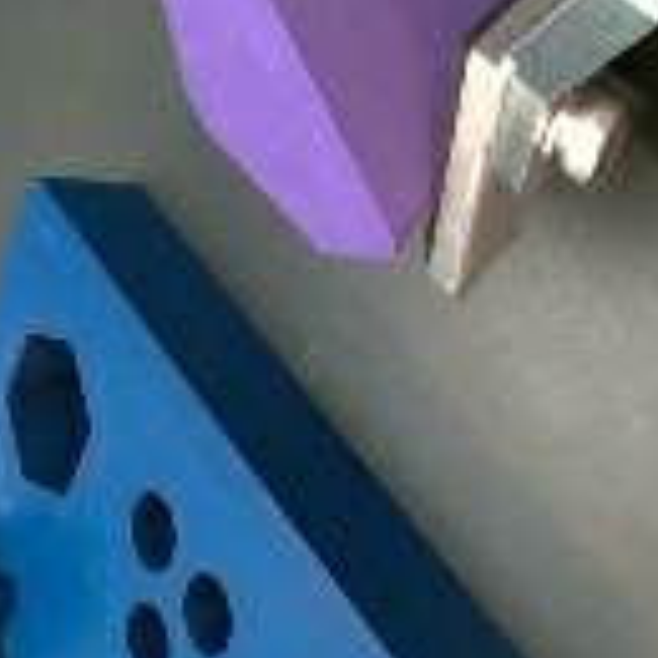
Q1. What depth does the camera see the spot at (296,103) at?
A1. The depth of the spot at (296,103) is 12.6 centimetres.

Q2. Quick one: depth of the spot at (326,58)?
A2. From the lens, the spot at (326,58) is about 11.9 centimetres away.

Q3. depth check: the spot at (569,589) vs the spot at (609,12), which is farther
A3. Comparing the spot at (609,12) and the spot at (569,589), the more distant object is the spot at (569,589).

